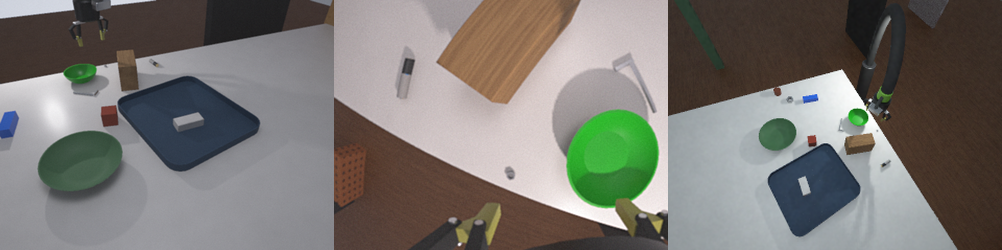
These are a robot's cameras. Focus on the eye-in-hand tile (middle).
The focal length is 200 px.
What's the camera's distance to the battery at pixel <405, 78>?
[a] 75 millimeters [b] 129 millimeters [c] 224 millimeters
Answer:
c
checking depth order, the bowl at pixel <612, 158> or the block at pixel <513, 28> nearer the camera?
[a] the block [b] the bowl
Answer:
a
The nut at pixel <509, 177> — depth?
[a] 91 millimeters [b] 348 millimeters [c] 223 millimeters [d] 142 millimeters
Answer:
c
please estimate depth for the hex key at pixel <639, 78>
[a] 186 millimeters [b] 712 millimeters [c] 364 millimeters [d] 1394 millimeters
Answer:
a
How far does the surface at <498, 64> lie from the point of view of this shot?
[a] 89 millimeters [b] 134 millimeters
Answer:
b
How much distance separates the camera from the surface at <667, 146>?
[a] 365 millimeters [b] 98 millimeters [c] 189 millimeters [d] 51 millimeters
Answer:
c
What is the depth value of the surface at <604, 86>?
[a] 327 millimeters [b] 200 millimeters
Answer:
b
